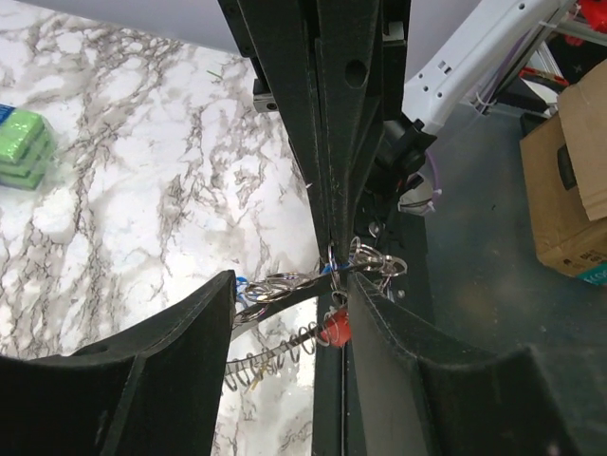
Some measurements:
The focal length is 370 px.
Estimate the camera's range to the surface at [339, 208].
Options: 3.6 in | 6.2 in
6.2 in
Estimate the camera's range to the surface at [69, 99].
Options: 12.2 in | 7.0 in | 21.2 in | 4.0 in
21.2 in
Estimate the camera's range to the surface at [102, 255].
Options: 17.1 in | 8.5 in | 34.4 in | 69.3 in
17.1 in
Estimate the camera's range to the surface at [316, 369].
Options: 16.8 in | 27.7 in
16.8 in
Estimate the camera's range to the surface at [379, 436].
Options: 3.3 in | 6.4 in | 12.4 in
3.3 in
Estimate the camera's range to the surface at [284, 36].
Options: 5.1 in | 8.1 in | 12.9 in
5.1 in
